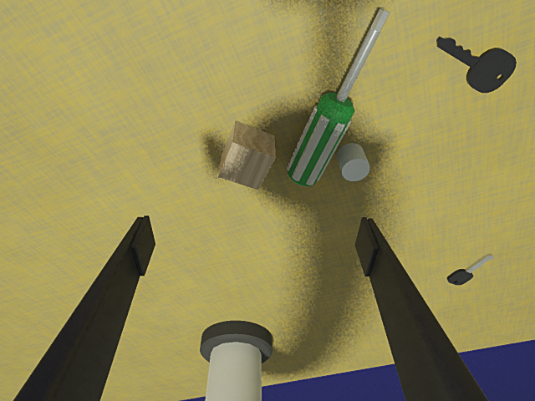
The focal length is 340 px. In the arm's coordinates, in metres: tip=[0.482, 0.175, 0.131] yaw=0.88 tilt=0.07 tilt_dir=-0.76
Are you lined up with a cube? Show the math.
Cube: pixel (247, 156)
Where the gripper would land: (258, 123)
Error right in the image ≈ -0.006 m
Error up in the image ≈ -0.007 m
Image right, in the arm's axes = (cos(yaw), sin(yaw)) = (cos(0.88), sin(0.88)) = (0.637, 0.771)
Image up, in the arm's axes = (-sin(yaw), cos(yaw)) = (-0.771, 0.637)
Move = error right × image right + error up × image up = -0.006 × (0.637, 0.771) + (-0.007) × (-0.771, 0.637) = (0.002, -0.009) m
Goal = tip + move = (0.482, 0.175) + (0.002, -0.009) = (0.484, 0.166) m
Length of the move = √(0.002² + (-0.009)²) = 0.009 m
Lined up (within 0.02 m)? 0.009 < 0.02, so yes
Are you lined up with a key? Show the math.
Key: pixel (481, 65)
Where the gripper would land: (258, 123)
Error right in the image ≈ 0.136 m
Error up in the image ≈ 0.044 m
Image right, in the arm's axes = (cos(yaw), sin(yaw)) = (cos(0.88), sin(0.88)) = (0.637, 0.771)
Image up, in the arm's axes = (-sin(yaw), cos(yaw)) = (-0.771, 0.637)
Move = error right × image right + error up × image up = 0.136 × (0.637, 0.771) + 0.044 × (-0.771, 0.637) = (0.053, 0.133) m
Goal = tip + move = (0.482, 0.175) + (0.053, 0.133) = (0.535, 0.308) m
Length of the move = √(0.053² + 0.133²) = 0.143 m
Lined up (within 0.02 m)? 0.143 ≥ 0.02, so no
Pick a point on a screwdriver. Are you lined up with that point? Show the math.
Screwdriver: pixel (330, 119)
Where the gripper would land: (258, 123)
Error right in the image ≈ 0.045 m
Error up in the image ≈ 0.016 m
Image right, in the arm's axes = (cos(yaw), sin(yaw)) = (cos(0.88), sin(0.88)) = (0.637, 0.771)
Image up, in the arm's axes = (-sin(yaw), cos(yaw)) = (-0.771, 0.637)
Move = error right × image right + error up × image up = 0.045 × (0.637, 0.771) + 0.016 × (-0.771, 0.637) = (0.016, 0.045) m
Goal = tip + move = (0.482, 0.175) + (0.016, 0.045) = (0.498, 0.220) m
Length of the move = √(0.016² + 0.045²) = 0.048 m
Lined up (within 0.02 m)? 0.048 ≥ 0.02, so no
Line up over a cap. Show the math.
Cap: pixel (353, 162)
Where the gripper would land: (258, 123)
Error right in the image ≈ 0.066 m
Error up in the image ≈ -0.017 m
Image right, in the arm's axes = (cos(yaw), sin(yaw)) = (cos(0.88), sin(0.88)) = (0.637, 0.771)
Image up, in the arm's axes = (-sin(yaw), cos(yaw)) = (-0.771, 0.637)
Move = error right × image right + error up × image up = 0.066 × (0.637, 0.771) + (-0.017) × (-0.771, 0.637) = (0.055, 0.040) m
Goal = tip + move = (0.482, 0.175) + (0.055, 0.040) = (0.537, 0.215) m
Length of the move = √(0.055² + 0.040²) = 0.068 m
Already lined up (within 0.02 m)? 0.068 ≥ 0.02, so no
